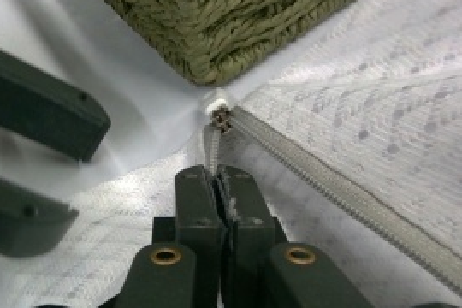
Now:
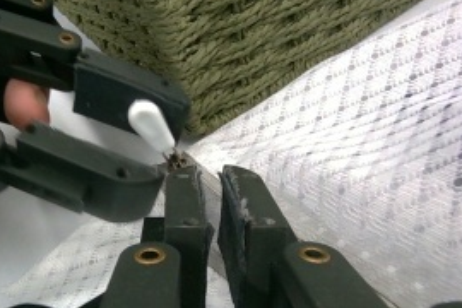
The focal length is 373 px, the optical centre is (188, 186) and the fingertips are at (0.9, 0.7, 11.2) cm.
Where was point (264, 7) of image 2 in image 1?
out of view
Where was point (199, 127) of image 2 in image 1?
[208, 72]
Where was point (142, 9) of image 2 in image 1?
out of view
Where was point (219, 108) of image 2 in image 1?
[235, 47]
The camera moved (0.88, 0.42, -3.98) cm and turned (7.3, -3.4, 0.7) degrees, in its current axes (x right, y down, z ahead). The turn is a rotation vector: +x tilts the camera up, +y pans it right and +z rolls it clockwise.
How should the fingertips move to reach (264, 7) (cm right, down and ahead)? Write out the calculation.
Same point in image 1: out of view, so can't triangulate
Depth by eye: about 15.1 cm
Right of the camera = (x - centre x) * depth / focal length = (264 - 188) * 15.1 / 373 = 3.1 cm
Down from the camera = (y - centre y) * depth / focal length = (7 - 186) * 15.1 / 373 = -7.2 cm
From the fingertips = (right, down, depth) - fingertips = (3.1, -7.2, 15.1) - (0.9, 0.7, 11.2) = (2.2, -7.9, 3.9) cm
If I closed now, would that point be between the fingertips? no
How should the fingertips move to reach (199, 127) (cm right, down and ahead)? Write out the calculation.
Same point in image 1: (208, 72)
Lens distortion: small
Without the rotation = (208, 72) rotated by (-7.3, 3.4, -0.7) degrees = (228, 122)
Disparity in x = 228 - 199 = 29 px
Pixels from centre = 228 - 188 = 40 px
Depth = (focal length * move right - pixels from centre * move ahead) / disparity = (373 * 0.88 - 40 * (-3.98)) / 29 = (328.24 - (-159.2)) / 29 = 487.44 / 29 = 16.8 cm
Right of the camera = (x - centre x) * depth / focal length = (199 - 188) * 16.8 / 373 = 0.5 cm
Down from the camera = (y - centre y) * depth / focal length = (127 - 186) * 16.8 / 373 = -2.7 cm
From the fingertips = (right, down, depth) - fingertips = (0.5, -2.7, 16.8) - (0.9, 0.7, 11.2) = (-0.4, -3.4, 5.6) cm
If I closed now, would that point be between the fingertips? no
